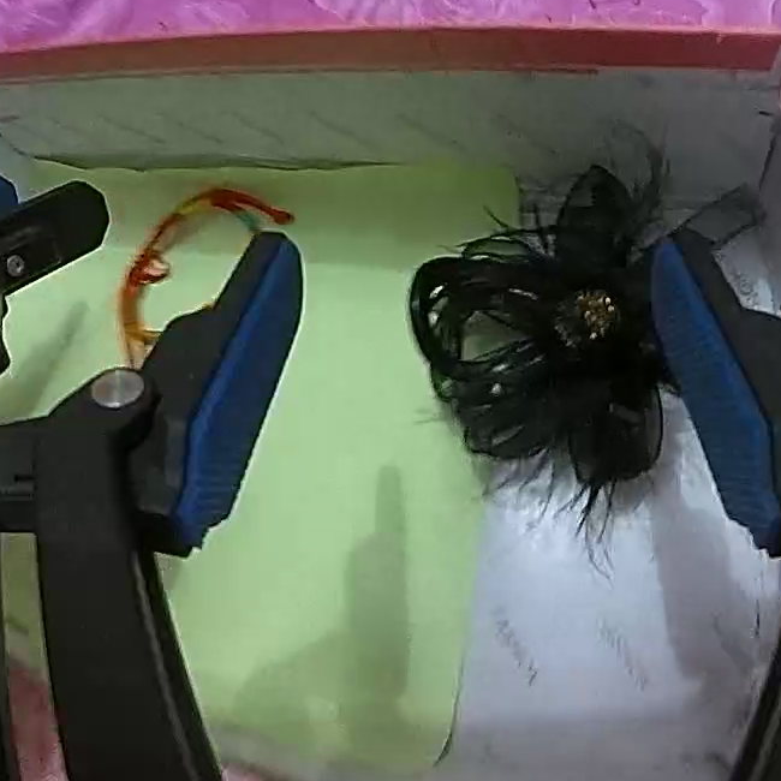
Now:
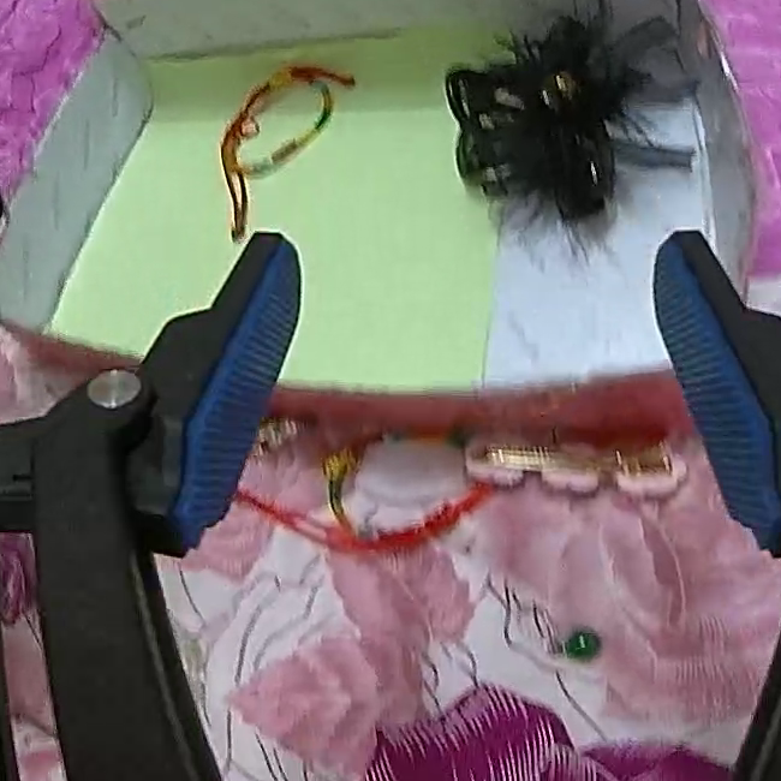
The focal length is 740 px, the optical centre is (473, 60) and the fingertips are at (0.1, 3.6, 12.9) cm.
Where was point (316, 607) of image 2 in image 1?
out of view
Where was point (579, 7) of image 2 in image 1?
[619, 162]
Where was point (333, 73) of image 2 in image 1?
[268, 206]
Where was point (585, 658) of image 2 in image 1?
out of view
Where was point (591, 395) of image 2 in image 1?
out of view
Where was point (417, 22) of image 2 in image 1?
[382, 154]
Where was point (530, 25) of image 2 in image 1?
[543, 178]
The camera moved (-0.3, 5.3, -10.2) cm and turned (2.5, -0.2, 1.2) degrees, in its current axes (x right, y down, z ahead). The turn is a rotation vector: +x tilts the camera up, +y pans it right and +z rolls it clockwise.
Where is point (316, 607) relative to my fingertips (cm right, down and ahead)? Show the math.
Same point in image 1: out of view, so can't triangulate
Depth ~ 17.3 cm
Right of the camera ~ -4.7 cm
Down from the camera ~ 16.3 cm
From the fingertips = (right, down, depth) - fingertips = (-4.7, 16.3, 17.3) - (0.1, 3.6, 12.9) = (-4.8, 12.7, 4.4) cm
Would closing now pinch that exact spot? no
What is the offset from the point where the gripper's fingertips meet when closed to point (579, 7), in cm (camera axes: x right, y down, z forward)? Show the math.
Same point in image 1: (619, 162)
Lens distortion: small
With the camera's turn undone = (619, 162) rotated by (-2.5, 0.2, -1.2) degrees = (625, 192)
Shift in y = 192 - 7 = 185 px
Pixels from centre = 192 - 60 = 132 px
Depth = (focal length * move down - pixels from centre * move ahead) / shift = (740 * 5.3 - 132 * (-10.2)) / 185 = (3922 - (-1346.4)) / 185 = 5268.4 / 185 = 28.5 cm
Right of the camera = (x - centre x) * depth / focal length = (579 - 473) * 28.5 / 740 = 4.1 cm
Down from the camera = (y - centre y) * depth / focal length = (7 - 60) * 28.5 / 740 = -2.0 cm
From the fingertips = (right, down, depth) - fingertips = (4.1, -2.0, 28.5) - (0.1, 3.6, 12.9) = (4.0, -5.6, 15.6) cm
Would closing now pinch that exact spot? no
